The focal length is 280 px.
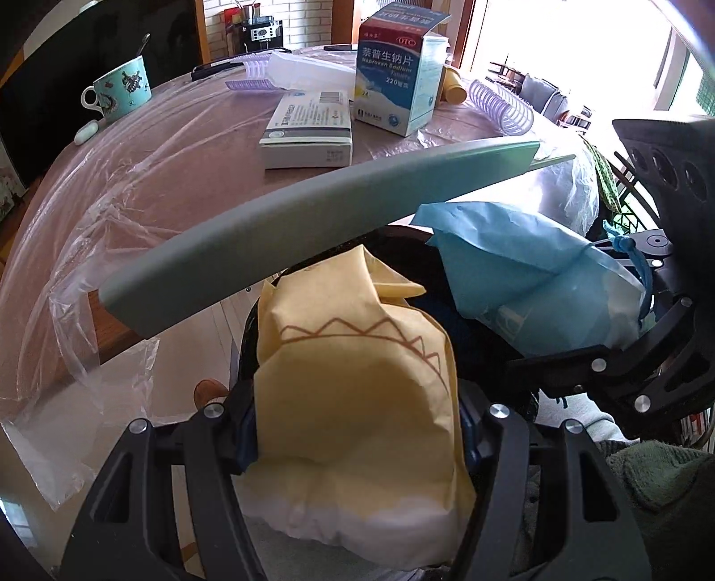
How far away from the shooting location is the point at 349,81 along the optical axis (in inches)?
6.99

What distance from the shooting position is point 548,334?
0.098 meters

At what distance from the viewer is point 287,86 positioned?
0.519 ft

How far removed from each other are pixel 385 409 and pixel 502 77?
3.189m

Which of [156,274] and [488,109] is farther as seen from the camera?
[488,109]

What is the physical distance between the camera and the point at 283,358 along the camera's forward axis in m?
0.073

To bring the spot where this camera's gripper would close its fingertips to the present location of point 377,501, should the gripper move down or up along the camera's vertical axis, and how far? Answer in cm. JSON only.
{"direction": "down", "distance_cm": 2.7}

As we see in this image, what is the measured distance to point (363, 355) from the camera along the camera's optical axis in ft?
0.239

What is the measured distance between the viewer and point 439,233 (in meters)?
0.119

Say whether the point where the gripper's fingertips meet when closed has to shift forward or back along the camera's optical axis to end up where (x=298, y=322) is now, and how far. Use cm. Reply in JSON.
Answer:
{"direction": "back", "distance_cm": 5.2}

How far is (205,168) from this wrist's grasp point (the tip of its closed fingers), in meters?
0.144

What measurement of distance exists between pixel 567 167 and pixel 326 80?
1.227ft

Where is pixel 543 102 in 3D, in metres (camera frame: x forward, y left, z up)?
(1.541, -1.652, 1.653)

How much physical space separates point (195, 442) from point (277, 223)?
0.082m

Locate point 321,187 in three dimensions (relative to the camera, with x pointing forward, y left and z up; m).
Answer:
(0.103, 0.013, 0.041)

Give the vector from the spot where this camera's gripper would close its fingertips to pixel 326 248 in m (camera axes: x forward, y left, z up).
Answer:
(0.000, 0.013, 0.055)

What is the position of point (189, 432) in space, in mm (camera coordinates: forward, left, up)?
(63, 49, -42)

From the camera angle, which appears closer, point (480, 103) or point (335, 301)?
point (335, 301)

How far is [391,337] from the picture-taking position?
0.077m

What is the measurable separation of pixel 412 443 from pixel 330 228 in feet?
0.301

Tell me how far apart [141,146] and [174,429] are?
0.233 metres

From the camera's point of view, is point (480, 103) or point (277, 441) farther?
point (480, 103)

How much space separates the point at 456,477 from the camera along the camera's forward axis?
6.6 cm

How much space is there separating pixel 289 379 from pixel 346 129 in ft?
0.433

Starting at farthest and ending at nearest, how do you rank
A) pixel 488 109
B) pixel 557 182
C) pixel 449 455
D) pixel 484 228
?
pixel 557 182
pixel 488 109
pixel 484 228
pixel 449 455

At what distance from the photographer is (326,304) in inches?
3.28

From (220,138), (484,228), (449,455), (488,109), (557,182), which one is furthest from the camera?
(557,182)
